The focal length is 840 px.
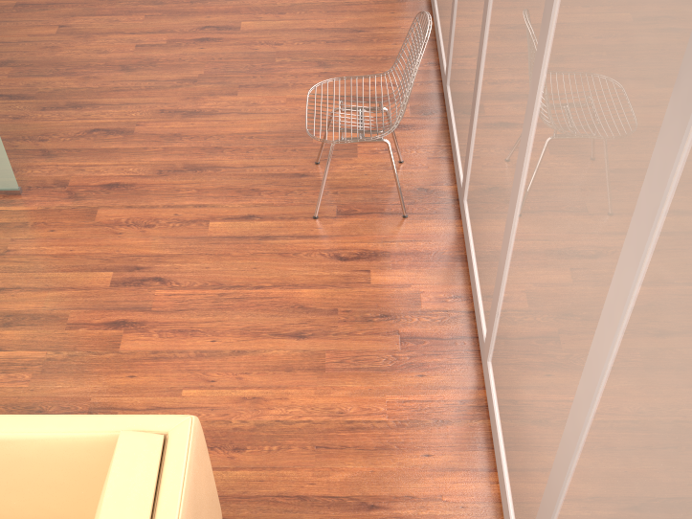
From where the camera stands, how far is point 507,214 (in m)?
3.00

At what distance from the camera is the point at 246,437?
326 centimetres

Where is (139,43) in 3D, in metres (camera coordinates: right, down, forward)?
(-1.32, -1.37, 5.55)

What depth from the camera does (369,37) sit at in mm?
5556

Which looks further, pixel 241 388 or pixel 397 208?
pixel 397 208

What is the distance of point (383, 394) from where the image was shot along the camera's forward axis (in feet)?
11.2

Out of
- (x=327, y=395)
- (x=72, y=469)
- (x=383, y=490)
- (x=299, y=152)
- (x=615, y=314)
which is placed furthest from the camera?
(x=299, y=152)

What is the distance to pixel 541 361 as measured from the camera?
8.12 feet

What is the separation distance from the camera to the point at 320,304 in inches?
150

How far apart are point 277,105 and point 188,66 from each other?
73 centimetres

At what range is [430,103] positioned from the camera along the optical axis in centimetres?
499

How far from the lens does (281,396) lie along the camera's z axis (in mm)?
3407

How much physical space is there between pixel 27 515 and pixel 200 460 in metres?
0.62

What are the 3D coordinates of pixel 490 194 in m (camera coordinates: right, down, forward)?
(0.57, -0.25, 3.41)

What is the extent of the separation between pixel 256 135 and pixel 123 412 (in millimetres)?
1973

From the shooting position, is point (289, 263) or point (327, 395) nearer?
point (327, 395)

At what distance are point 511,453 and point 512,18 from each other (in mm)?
1482

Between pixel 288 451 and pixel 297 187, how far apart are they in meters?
1.65

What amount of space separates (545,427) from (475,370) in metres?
1.11

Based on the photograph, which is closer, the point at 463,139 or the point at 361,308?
the point at 361,308

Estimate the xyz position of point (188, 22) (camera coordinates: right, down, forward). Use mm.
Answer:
(-1041, -1542, 5741)

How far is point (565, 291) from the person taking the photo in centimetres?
222

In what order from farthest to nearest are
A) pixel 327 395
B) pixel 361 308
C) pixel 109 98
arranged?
1. pixel 109 98
2. pixel 361 308
3. pixel 327 395
